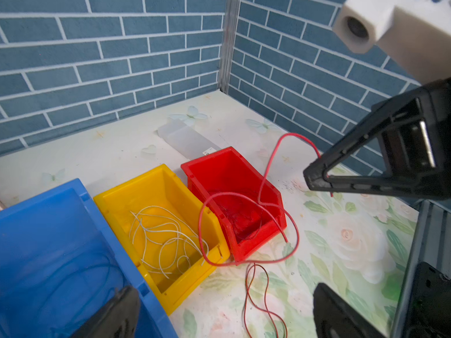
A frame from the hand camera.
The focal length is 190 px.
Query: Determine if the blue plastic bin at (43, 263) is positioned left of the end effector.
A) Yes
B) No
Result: A
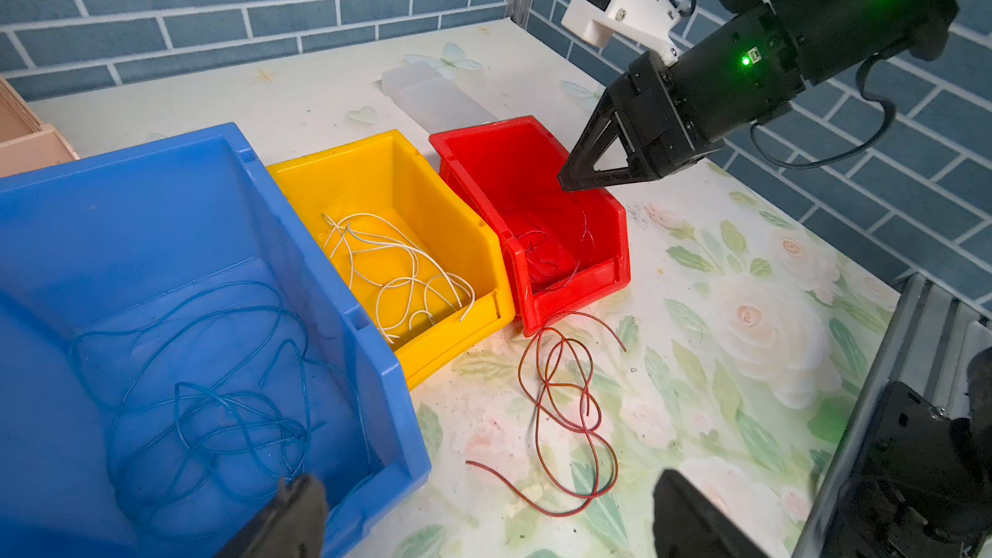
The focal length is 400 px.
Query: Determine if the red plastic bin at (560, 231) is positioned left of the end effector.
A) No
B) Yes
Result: A
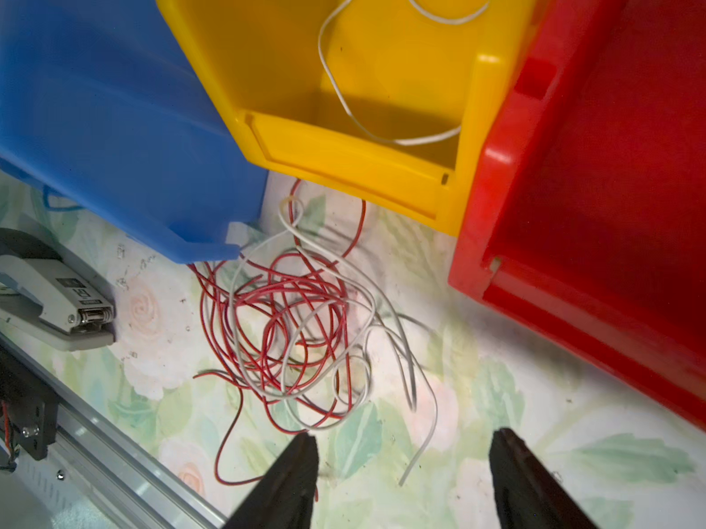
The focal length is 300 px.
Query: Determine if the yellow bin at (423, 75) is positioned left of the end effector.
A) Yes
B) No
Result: B
